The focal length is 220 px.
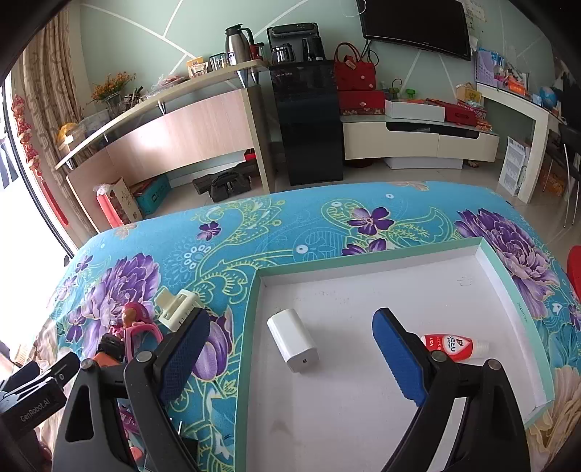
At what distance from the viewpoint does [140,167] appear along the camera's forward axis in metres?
1.282

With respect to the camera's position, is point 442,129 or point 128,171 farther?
point 128,171

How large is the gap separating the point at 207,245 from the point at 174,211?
3.982ft

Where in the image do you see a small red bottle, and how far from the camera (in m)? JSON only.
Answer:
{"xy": [454, 344], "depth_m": 0.141}

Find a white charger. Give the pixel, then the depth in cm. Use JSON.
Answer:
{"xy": [292, 339], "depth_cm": 16.1}

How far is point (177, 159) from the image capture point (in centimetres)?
129.0

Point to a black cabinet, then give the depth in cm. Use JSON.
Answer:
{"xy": [308, 119], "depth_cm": 101.3}

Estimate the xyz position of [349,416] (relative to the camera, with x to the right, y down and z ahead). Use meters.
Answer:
(0.049, 0.137, 0.139)

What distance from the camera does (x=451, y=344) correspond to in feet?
0.466

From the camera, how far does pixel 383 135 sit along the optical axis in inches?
42.36

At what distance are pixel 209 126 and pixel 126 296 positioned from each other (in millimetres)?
1231

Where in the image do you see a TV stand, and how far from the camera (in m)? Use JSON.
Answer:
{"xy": [421, 141], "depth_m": 1.072}

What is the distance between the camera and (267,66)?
31.61 inches

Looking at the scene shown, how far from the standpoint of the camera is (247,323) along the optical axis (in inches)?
7.71

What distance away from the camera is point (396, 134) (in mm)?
1060

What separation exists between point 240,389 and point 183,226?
0.310 meters

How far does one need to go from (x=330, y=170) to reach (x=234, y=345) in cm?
118.3

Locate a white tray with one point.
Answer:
(501, 279)

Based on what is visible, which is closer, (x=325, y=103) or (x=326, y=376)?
(x=326, y=376)

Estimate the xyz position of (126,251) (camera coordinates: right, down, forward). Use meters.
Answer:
(-0.326, 0.004, 0.358)

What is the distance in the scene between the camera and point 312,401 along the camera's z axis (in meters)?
0.156

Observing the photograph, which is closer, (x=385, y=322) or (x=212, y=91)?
(x=385, y=322)
